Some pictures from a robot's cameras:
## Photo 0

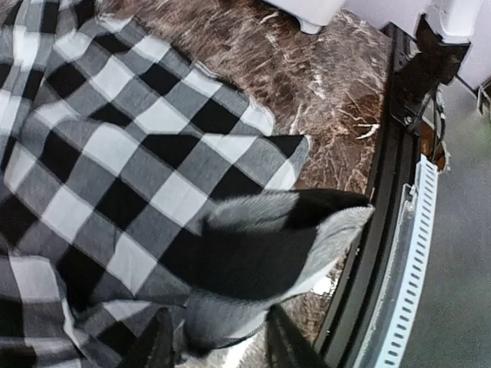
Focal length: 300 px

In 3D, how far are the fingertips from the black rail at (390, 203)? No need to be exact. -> 32 cm
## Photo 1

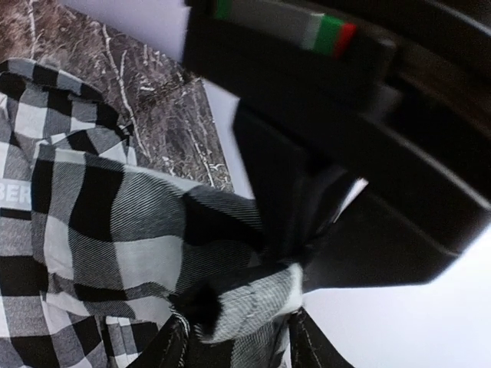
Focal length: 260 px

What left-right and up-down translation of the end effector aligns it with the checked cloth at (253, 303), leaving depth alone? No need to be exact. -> right: 0 cm; up: 4 cm
